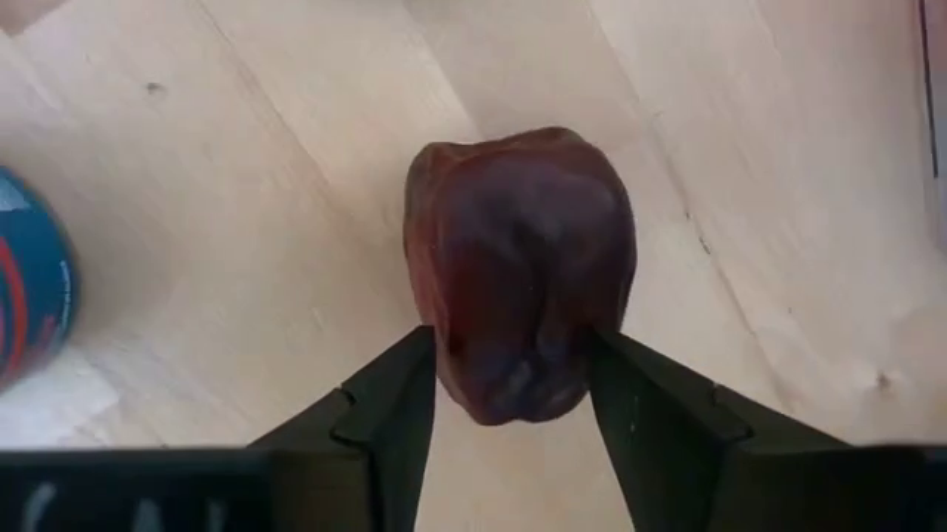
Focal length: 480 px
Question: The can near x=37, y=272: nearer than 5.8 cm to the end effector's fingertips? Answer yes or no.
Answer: No.

